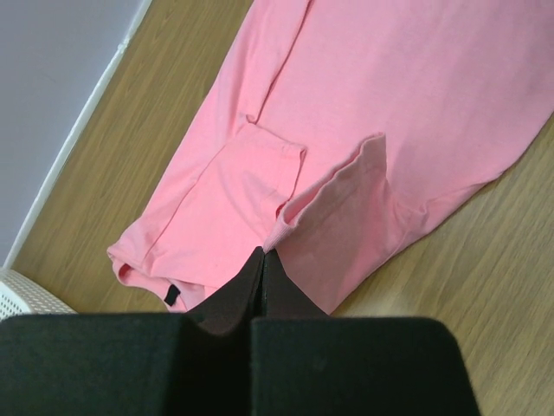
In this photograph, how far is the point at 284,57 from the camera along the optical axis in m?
0.38

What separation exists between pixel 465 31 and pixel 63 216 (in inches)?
23.20

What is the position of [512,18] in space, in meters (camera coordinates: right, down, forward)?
(0.190, -0.158, 0.274)

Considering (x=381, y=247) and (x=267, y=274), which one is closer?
(x=267, y=274)

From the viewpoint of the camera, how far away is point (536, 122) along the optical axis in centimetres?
24.9

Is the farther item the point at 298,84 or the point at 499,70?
the point at 298,84

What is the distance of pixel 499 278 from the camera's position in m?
0.24

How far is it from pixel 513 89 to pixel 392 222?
142 millimetres

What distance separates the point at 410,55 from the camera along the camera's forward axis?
0.31 metres

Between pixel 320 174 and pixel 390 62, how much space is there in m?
0.12

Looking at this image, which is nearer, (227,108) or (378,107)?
(378,107)

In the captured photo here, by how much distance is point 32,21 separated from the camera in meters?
0.50

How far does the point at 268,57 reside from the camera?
0.39 meters

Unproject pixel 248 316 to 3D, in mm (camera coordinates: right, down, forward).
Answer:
(-7, 24, 77)

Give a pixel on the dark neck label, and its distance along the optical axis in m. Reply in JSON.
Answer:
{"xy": [170, 295], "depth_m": 0.379}

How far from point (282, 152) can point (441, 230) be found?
6.63 inches

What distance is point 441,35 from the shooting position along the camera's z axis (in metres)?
0.30

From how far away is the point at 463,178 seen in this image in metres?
0.26
